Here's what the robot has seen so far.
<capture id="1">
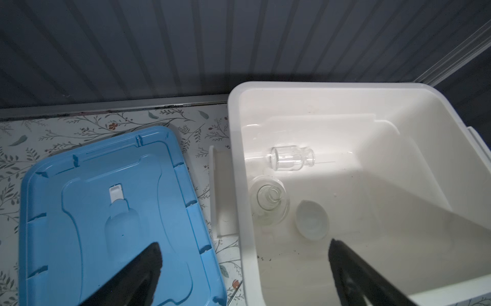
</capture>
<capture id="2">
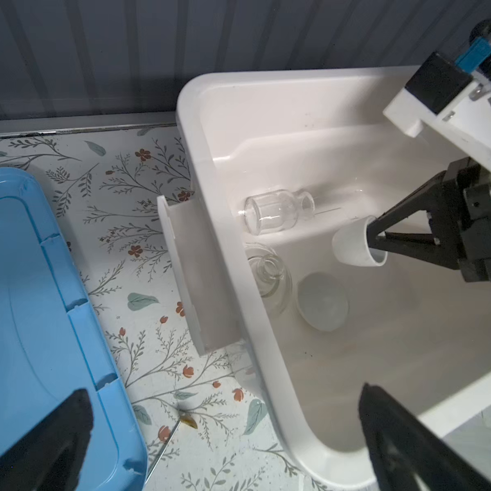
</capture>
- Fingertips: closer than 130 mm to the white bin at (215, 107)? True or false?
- False
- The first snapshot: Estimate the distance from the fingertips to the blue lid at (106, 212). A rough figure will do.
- 303 mm
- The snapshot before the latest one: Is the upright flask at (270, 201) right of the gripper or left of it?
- Right
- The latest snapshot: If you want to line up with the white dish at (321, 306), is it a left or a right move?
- Right
